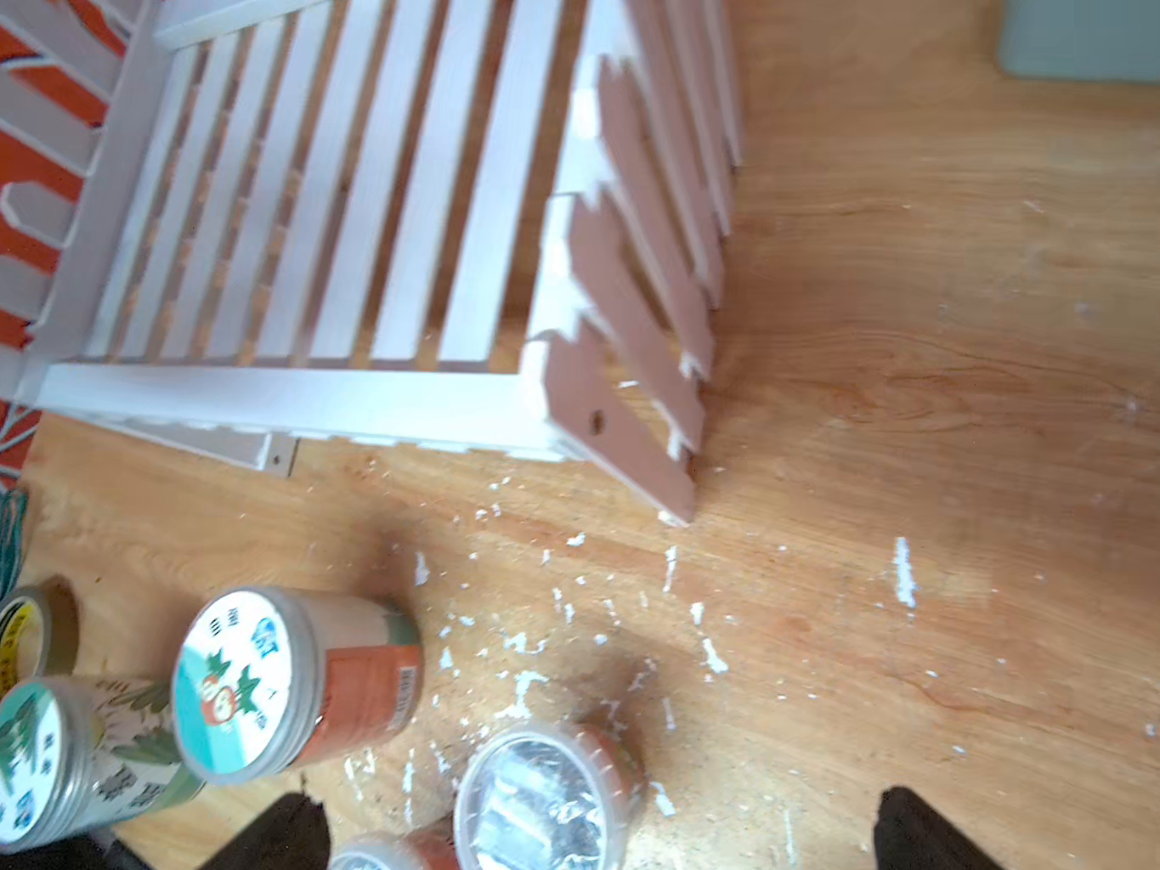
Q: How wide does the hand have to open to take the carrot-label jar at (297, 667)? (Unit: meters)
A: 0.079 m
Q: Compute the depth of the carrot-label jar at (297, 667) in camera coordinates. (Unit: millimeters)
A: 253 mm
